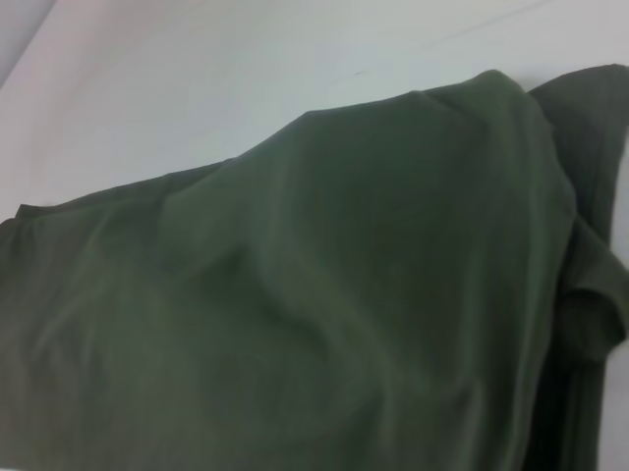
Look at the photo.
Can you estimate how far the shirt at [294, 293] is from pixel [611, 254]? (Unit: mm) -> 140 mm
At what distance from the camera does the shirt at [294, 293] appear? (Unit: mm) -> 291 mm
quick q: pixel [29, 60] under 2200 mm from the cam? Write 1 for yes and 0 for no. -> 1
In this picture, how far from the camera is pixel [49, 279]? (Unit: mm) -> 476 mm
Does pixel [535, 387] or pixel [127, 118] sit farther from the camera? -> pixel [127, 118]
Which has the larger distance to the camera, pixel [611, 254] or pixel [265, 115]? -> pixel [265, 115]
